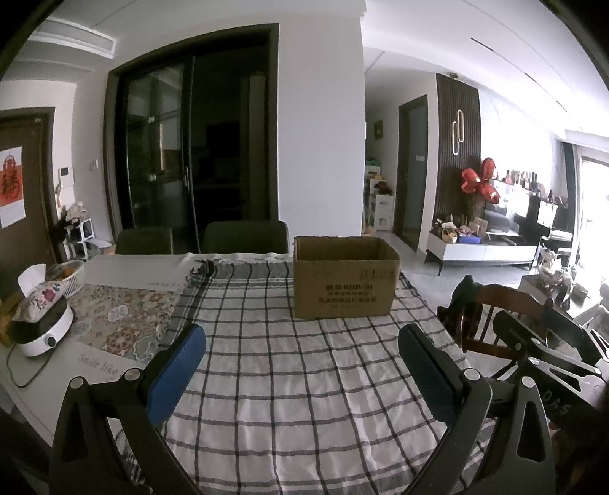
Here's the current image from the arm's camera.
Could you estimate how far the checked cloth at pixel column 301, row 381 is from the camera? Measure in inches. 14.4 inches
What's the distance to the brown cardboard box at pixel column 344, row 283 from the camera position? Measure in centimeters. 48.8 centimeters
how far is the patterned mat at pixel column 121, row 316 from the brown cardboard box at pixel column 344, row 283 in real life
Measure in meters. 0.595 meters
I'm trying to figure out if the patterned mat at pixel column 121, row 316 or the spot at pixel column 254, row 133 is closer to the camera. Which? the patterned mat at pixel column 121, row 316
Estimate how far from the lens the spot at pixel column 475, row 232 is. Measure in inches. 83.1 inches
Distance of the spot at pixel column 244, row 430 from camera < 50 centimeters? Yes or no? yes
